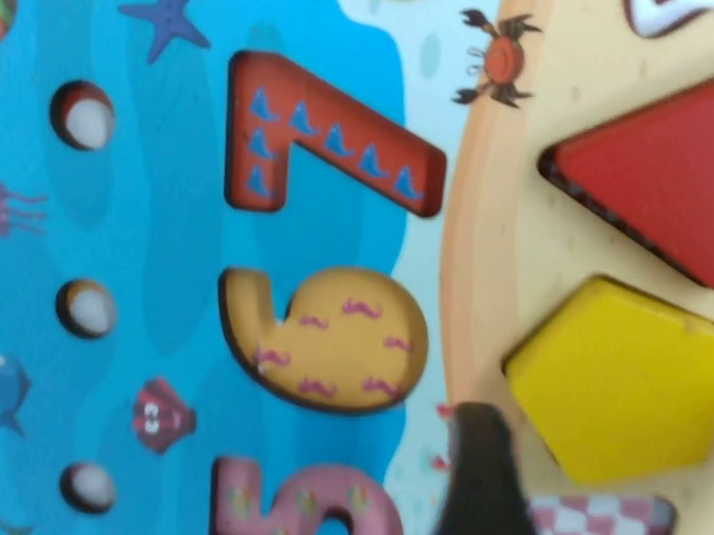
The distance from the camera to the red triangle at [677, 183] comes out to 11.7 cm.
The Euclidean distance from pixel [547, 277] to the red triangle at [677, 183] measures 2.5 cm.
In this image, the depth of pixel [27, 63] is roughly 13.3 cm.
The z-distance from the camera to pixel [238, 125] is 13.1 cm.
Seen from the camera, pixel [547, 277] lies at a depth of 12.8 cm.
The estimated depth of pixel [151, 0] from the camera is 12.7 cm.
The camera depth at pixel [496, 333] is 13.3 cm.
